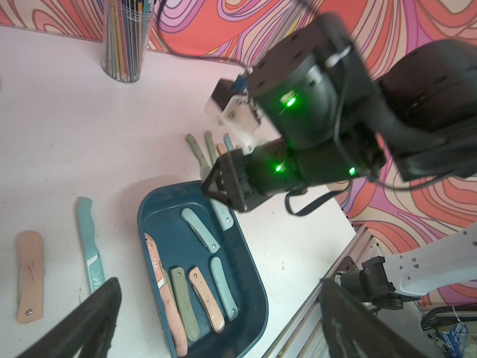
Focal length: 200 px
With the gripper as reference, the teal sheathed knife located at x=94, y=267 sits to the left.
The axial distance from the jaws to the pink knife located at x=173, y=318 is four inches.
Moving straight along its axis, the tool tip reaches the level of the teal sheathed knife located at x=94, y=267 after five inches.
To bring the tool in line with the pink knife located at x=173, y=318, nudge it left.
